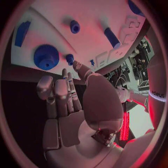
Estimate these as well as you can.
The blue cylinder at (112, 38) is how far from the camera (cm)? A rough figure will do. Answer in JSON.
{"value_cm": 6}
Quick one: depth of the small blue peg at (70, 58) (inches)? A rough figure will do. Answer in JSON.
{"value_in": 5}
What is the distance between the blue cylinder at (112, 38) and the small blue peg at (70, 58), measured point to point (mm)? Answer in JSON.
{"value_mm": 104}
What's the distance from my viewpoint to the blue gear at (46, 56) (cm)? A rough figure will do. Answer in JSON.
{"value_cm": 7}
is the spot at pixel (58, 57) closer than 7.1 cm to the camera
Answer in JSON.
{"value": false}
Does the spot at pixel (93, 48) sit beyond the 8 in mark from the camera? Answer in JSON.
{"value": false}
